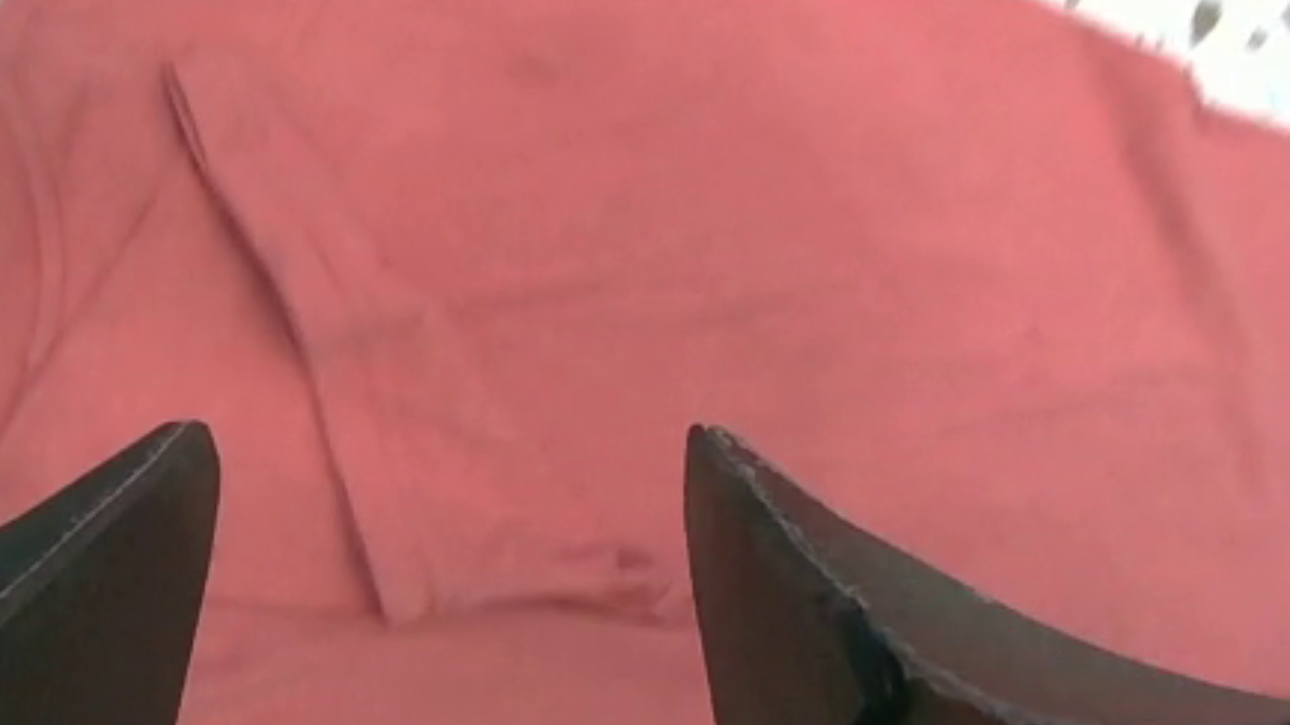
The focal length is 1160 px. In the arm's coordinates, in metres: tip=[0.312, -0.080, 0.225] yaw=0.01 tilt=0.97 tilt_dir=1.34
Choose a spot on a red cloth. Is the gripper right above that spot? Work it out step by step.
Red cloth: at (485, 114)
Where the gripper would land: (236, 398)
Offset right in the picture: about 0.076 m
Offset up in the picture: about 0.090 m
Picture right, in the arm's axes = (cos(yaw), sin(yaw)) = (cos(0.01), sin(0.01)) = (1.000, 0.010)
Picture up, in the arm's axes = (-sin(yaw), cos(yaw)) = (-0.010, 1.000)
Move = offset right * picture right + offset up * picture up = 0.076 * (1.000, 0.010) + 0.090 * (-0.010, 1.000) = (0.075, 0.091) m
Goal = tip + move = (0.312, -0.080) + (0.075, 0.091) = (0.387, 0.011) m
Distance to move = sqrt(0.075^2 + 0.091^2) = 0.118 m
Lined up (within 0.02 m)? 0.118 >= 0.02, so no
